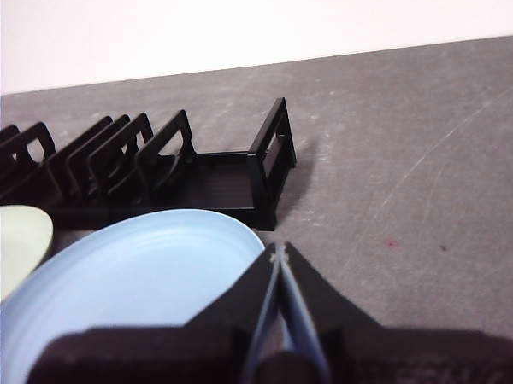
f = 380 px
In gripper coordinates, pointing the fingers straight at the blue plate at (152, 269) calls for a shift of 10.6 cm left and 11.6 cm down.
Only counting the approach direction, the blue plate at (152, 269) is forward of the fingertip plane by 15.8 cm.
